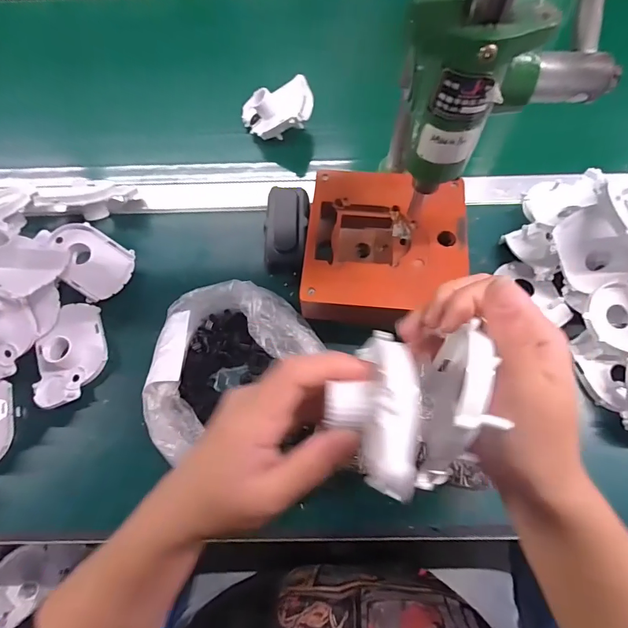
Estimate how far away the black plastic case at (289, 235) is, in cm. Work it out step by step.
Edges: (290, 187), (280, 273)
True span ≈ 9.9 cm
Span in the image = √((290 − 280)² + (273 − 187)²) = 87 px
Focal length ≈ 400 px
Distance = focal length × true span ÷ span in the image = 400 × 9.9 ÷ 87 = 45.5 cm
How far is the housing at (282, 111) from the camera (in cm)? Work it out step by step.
Edges: (243, 124), (313, 96)
True span ≈ 9.5 cm
Span in the image = √((313 − 243)² + (124 − 96)²) = 75 px
Distance = focal length × true span ÷ span in the image = 400 × 9.5 ÷ 75 = 50.7 cm
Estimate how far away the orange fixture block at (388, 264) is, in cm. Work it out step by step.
Edges: (303, 254), (468, 254)
True span ≈ 16.3 cm
Span in the image = 468 − 303 = 165 px
Distance = focal length × true span ÷ span in the image = 400 × 16.3 ÷ 165 = 39.5 cm
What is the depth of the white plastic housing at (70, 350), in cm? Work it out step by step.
Edges: (70, 303), (70, 402)
True span ≈ 9.9 cm
Span in the image = 402 − 303 = 99 px
Distance = focal length × true span ÷ span in the image = 400 × 9.9 ÷ 99 = 40.0 cm
